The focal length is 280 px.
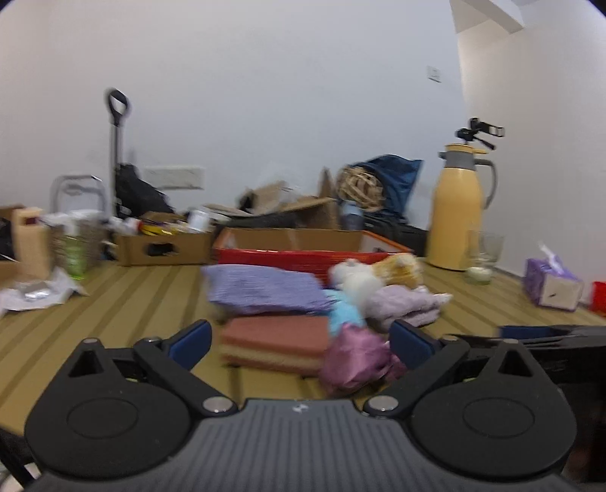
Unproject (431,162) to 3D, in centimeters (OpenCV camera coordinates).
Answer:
(69.0, -47.9, 134.0)

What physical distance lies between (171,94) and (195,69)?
0.151m

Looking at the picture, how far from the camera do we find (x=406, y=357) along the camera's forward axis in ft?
0.391

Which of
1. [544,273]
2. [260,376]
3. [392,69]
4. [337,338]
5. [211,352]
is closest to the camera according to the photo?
[337,338]

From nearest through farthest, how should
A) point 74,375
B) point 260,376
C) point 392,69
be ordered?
point 74,375 → point 260,376 → point 392,69

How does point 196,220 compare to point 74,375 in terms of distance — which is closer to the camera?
point 74,375

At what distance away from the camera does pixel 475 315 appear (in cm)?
40.9

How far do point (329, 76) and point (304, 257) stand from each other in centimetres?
106.5

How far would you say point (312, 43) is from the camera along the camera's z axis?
105.8cm

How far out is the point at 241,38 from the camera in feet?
3.213

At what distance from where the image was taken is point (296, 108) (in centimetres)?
112.6

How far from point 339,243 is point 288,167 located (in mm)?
618

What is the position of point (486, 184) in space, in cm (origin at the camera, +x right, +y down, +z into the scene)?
(162.1, -60.4, 206.0)

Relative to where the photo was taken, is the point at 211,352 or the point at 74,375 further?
the point at 211,352

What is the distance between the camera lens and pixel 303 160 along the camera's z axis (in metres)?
1.190

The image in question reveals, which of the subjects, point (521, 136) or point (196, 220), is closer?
point (196, 220)

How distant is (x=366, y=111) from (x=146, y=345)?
1364 mm

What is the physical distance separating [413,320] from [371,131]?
3.643ft

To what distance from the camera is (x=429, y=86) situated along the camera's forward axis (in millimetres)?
1236

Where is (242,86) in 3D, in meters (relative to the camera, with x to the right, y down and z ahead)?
(-0.254, -0.717, 1.049)

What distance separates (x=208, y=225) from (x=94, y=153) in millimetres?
876

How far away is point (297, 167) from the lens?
1.193 metres

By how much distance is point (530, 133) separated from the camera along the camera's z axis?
1578 mm
